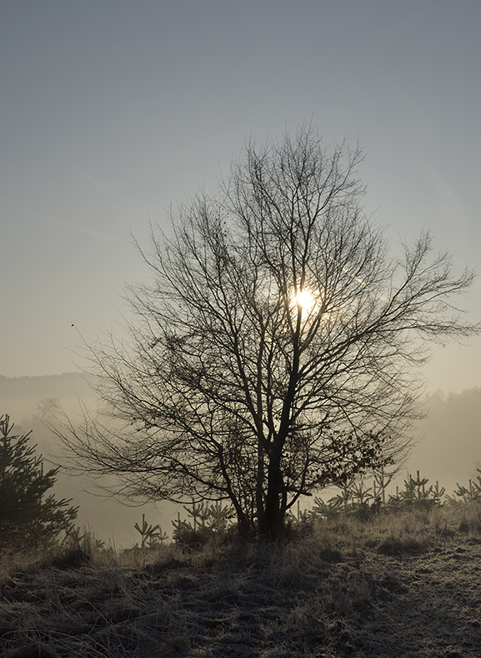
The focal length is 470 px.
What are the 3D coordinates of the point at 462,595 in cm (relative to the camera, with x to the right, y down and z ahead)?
(234, 282, 490)

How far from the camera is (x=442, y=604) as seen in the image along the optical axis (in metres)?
4.68

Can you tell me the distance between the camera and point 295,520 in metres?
11.8

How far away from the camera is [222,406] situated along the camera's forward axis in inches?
328

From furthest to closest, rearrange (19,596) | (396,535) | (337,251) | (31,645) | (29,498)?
(29,498) > (337,251) > (396,535) > (19,596) > (31,645)

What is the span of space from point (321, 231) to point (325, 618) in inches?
269

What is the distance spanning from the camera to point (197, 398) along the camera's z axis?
8298 mm

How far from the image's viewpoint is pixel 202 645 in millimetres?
3740

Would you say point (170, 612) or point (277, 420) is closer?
point (170, 612)

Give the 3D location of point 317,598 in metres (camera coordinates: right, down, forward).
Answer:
(0.77, 2.72, 4.67)

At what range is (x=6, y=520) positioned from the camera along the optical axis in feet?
50.5

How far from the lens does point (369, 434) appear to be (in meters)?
8.31

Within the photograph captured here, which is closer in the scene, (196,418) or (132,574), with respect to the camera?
(132,574)

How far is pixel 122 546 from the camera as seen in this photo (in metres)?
8.97

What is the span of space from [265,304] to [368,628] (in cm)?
572

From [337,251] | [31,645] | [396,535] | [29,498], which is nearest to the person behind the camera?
[31,645]

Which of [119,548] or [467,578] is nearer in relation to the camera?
[467,578]

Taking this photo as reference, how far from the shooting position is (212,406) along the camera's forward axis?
8.30 metres

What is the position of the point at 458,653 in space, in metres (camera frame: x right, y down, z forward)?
(1.69, 2.52, 3.59)

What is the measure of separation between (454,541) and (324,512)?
11997mm

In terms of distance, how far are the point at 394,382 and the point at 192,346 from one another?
373 cm

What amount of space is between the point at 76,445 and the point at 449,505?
10978 millimetres

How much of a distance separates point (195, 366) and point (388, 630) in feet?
16.7
